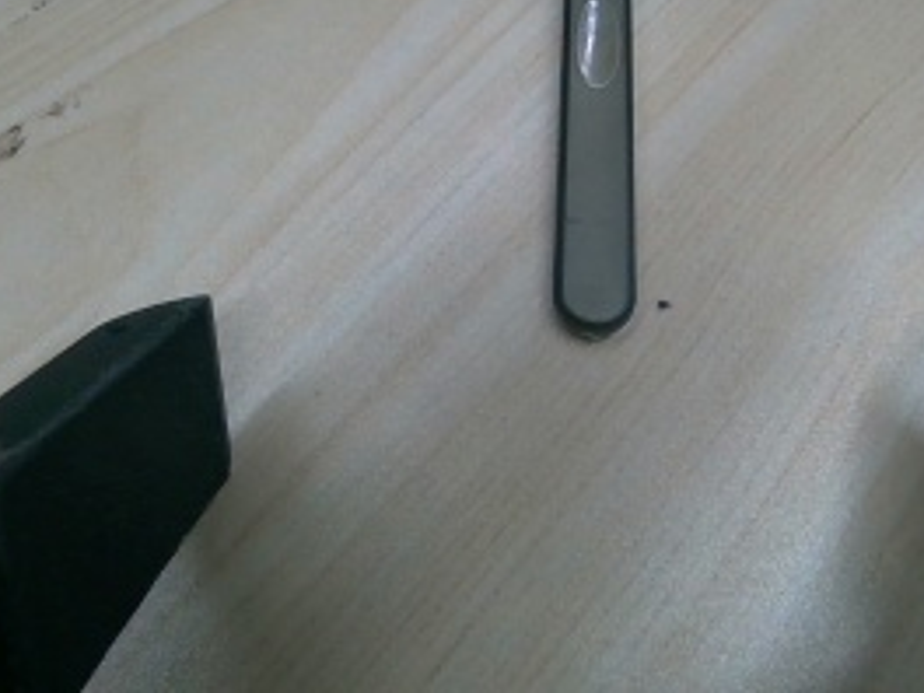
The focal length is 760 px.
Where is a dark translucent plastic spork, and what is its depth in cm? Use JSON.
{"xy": [593, 285], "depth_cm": 10.6}
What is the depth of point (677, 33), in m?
0.130
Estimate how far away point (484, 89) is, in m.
0.125
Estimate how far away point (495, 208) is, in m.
0.115
